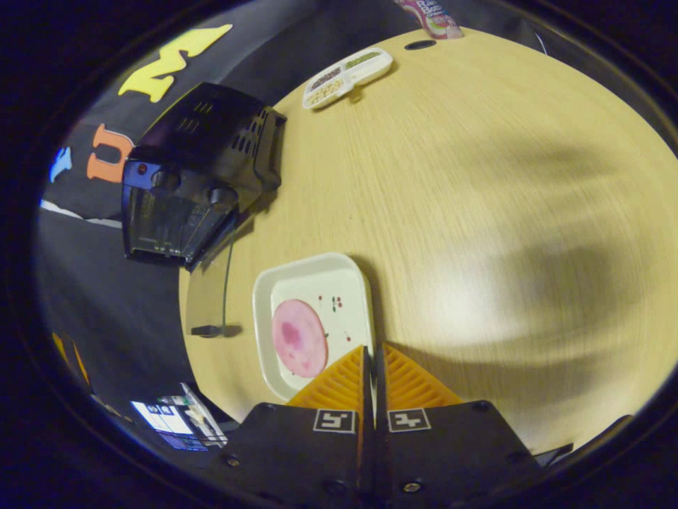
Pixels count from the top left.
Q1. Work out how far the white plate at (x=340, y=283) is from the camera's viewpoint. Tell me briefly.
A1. 17.0 centimetres from the camera.

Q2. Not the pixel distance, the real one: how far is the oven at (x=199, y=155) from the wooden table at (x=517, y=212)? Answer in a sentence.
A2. It's about 27.9 centimetres.

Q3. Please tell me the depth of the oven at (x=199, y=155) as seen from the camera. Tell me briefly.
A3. About 18.0 centimetres from the camera.

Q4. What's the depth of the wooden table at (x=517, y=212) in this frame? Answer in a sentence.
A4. The wooden table at (x=517, y=212) sits about 10.1 centimetres away.

